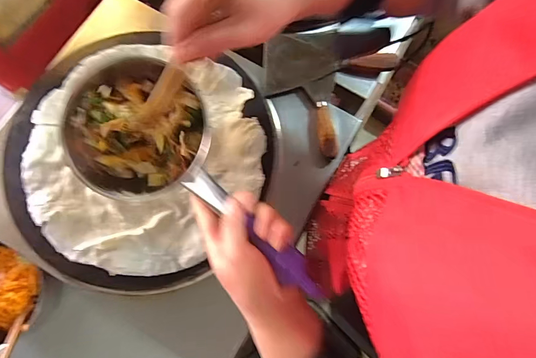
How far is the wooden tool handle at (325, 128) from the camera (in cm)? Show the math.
Edge pixels: (321, 102), (331, 160)
Actual size ≈ 9.4 cm
Size in the image = √((331 − 321)² + (160 − 102)²) = 59 px
Focal length ≈ 340 px
Depth = focal length × actual size / size in the image = 340 × 9.4 / 59 = 54.2 cm
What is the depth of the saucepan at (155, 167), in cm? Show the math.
Edge pixels: (158, 47), (316, 301)
Actual size ≈ 32.7 cm
Size in the image = √((316 − 158)² + (301 − 47)²) = 299 px
Depth = focal length × actual size / size in the image = 340 × 32.7 / 299 = 37.2 cm
